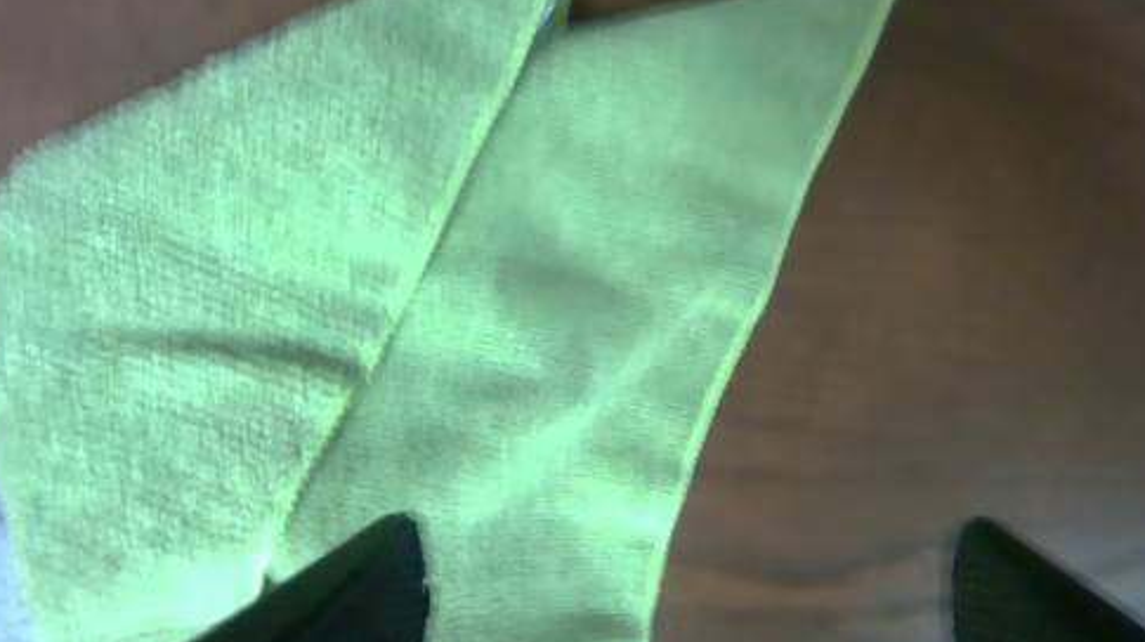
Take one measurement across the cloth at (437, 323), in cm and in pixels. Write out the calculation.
Actual size ≈ 19.7 cm
Opposite edges: (19, 165), (704, 424)
Size in pixels = √((704 - 19)² + (424 - 165)²) = 732 px
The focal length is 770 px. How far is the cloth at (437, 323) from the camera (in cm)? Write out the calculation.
Depth = focal length × actual size / size in pixels = 770 × 19.7 / 732 = 20.7 cm
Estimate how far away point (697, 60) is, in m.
0.218
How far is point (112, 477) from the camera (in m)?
0.195
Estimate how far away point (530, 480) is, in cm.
23.2
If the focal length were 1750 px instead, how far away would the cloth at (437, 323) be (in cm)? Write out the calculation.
Depth = focal length × actual size / size in pixels = 1750 × 19.7 / 732 = 47.1 cm
